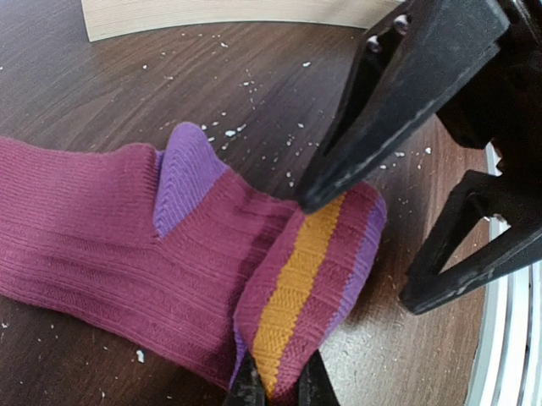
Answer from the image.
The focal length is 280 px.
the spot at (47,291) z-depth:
87mm.
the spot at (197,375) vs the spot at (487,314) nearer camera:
The spot at (197,375).
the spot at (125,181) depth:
111mm.
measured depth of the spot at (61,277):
89mm.
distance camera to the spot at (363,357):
112mm.
